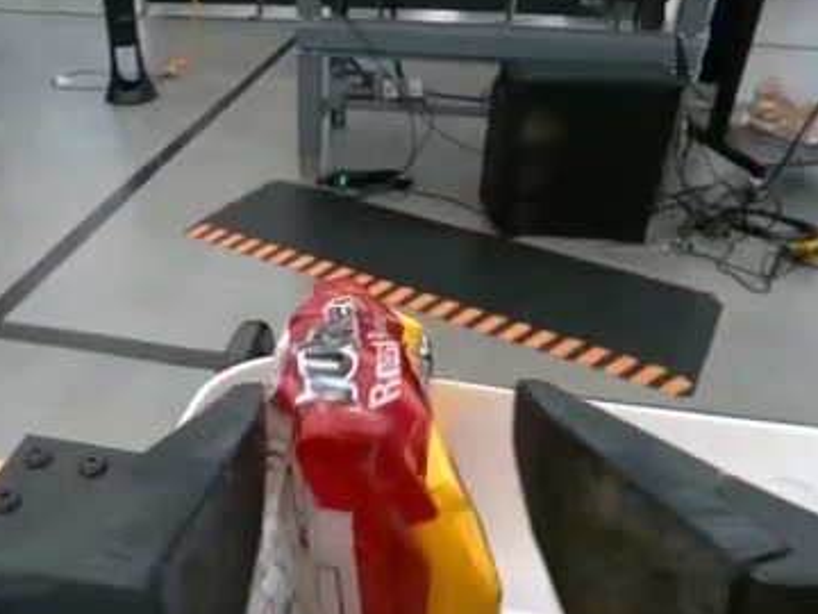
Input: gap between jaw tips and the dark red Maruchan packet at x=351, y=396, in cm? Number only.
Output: 1.3
